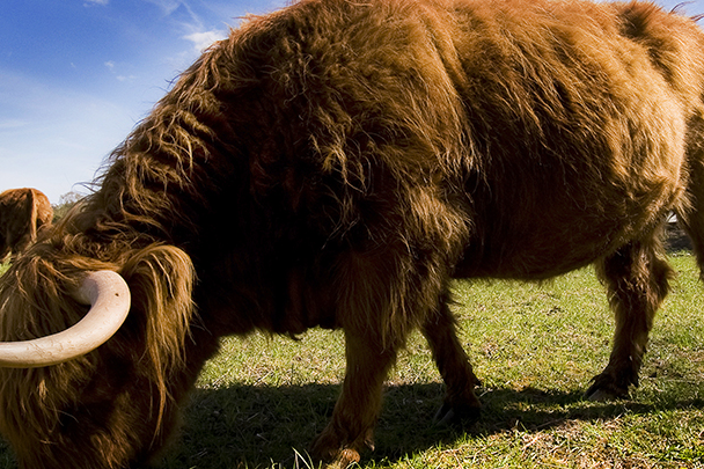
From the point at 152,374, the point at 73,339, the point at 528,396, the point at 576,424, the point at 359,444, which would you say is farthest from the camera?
the point at 528,396

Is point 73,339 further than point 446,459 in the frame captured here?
No

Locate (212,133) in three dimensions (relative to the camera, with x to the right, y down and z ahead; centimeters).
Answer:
(-62, -44, 255)

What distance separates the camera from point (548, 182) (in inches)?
118

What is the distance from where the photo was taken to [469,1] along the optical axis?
10.7 feet

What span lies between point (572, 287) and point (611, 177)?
6.84 m

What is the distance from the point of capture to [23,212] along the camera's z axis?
13.7 meters

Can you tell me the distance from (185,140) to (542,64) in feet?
6.06

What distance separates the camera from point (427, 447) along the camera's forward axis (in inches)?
118

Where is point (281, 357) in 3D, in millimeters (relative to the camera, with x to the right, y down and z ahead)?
(-609, 1065, 4991)

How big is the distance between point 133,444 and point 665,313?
656 centimetres

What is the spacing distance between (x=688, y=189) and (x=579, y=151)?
128cm

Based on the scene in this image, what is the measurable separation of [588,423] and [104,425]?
8.45ft

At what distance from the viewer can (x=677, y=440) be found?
2.96 metres

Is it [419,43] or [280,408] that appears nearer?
[419,43]

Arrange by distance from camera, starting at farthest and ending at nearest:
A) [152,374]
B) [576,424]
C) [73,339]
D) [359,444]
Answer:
[576,424] → [359,444] → [152,374] → [73,339]

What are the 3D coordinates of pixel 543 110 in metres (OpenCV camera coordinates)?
(0.98, -0.63, 2.99)

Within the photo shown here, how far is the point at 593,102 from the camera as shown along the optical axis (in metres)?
3.06

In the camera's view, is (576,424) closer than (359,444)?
No

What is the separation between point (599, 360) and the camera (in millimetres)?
4924

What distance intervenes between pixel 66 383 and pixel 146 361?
0.30 m

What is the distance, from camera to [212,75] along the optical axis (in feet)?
8.96

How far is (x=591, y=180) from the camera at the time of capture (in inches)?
120
